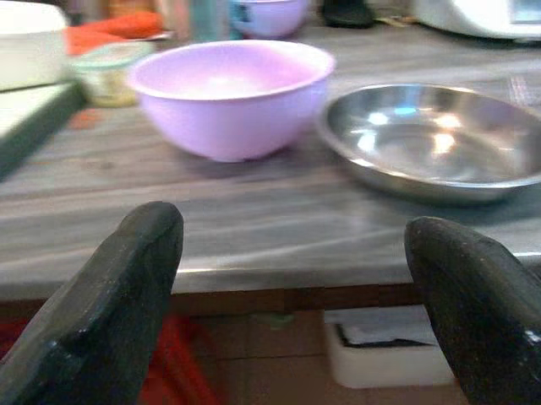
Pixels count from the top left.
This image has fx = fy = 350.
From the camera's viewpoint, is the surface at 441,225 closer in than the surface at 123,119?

Yes.

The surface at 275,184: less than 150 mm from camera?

No.

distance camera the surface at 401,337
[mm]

About 685 mm.

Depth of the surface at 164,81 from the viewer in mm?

About 253 mm.

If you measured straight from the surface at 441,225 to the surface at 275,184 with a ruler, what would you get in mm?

About 148 mm.

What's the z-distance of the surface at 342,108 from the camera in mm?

About 253 mm.

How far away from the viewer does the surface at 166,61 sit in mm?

About 262 mm.

